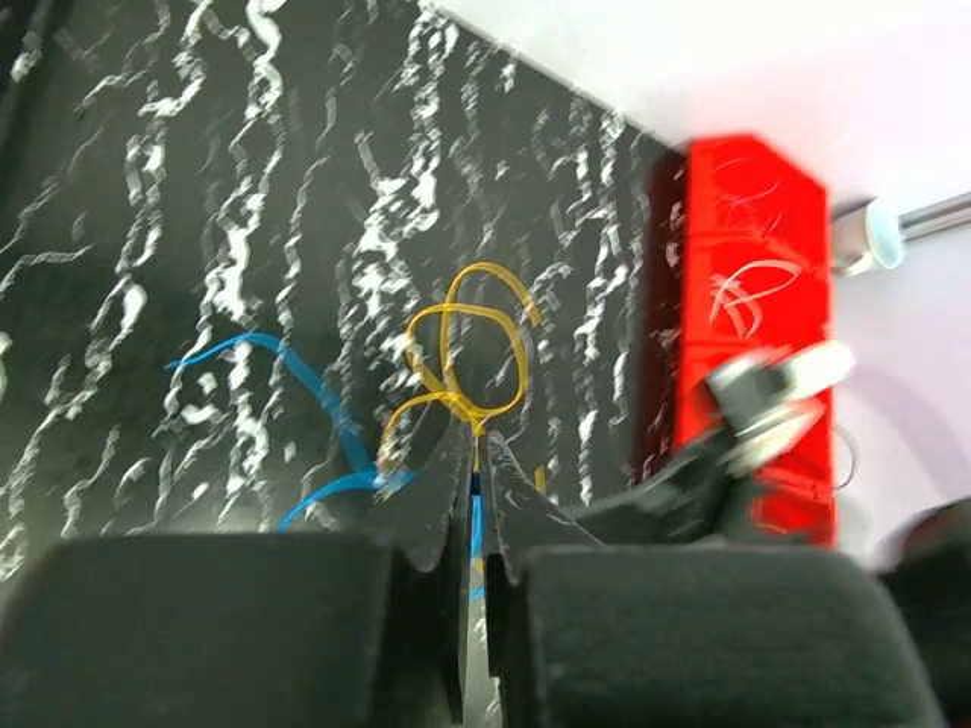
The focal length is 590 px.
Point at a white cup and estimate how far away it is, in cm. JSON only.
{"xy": [868, 235], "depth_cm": 70.1}
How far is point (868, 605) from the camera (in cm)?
3.3
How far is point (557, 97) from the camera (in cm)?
59.2
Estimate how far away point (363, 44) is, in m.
0.48
